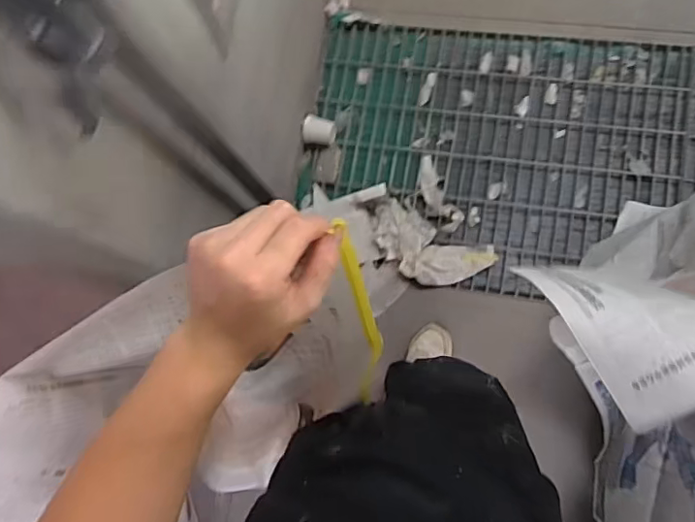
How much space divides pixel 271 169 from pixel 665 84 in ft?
3.30

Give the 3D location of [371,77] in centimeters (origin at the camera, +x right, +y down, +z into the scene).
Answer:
(7.3, -51.9, 158.0)

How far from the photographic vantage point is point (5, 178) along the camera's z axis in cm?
57.5

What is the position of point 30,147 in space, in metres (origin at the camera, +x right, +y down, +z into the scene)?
(-0.314, -0.113, 0.591)

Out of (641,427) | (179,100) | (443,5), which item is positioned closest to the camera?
(641,427)

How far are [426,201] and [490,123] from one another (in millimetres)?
270

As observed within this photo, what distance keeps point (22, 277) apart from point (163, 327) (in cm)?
26.1

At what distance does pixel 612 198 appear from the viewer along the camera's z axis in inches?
53.05

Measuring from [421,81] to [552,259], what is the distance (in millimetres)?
614

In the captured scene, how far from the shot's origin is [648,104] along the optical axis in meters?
1.34

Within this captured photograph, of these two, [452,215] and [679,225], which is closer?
[679,225]

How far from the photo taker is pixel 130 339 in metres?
0.46

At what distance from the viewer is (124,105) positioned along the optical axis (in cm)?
70.5

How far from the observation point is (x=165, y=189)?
82.7 cm

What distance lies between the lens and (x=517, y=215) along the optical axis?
140.8 centimetres

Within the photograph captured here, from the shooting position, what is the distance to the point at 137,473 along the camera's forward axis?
1.318 ft

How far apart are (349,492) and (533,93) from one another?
1278mm

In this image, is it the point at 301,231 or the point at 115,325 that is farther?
the point at 115,325

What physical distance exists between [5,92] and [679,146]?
1364 mm

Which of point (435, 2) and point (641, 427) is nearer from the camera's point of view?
point (641, 427)

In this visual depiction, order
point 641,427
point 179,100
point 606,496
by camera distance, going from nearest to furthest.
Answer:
point 641,427 < point 179,100 < point 606,496

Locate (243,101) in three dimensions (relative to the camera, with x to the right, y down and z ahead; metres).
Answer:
(-0.194, -0.305, 1.092)

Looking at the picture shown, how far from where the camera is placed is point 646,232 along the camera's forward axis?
1.08 metres
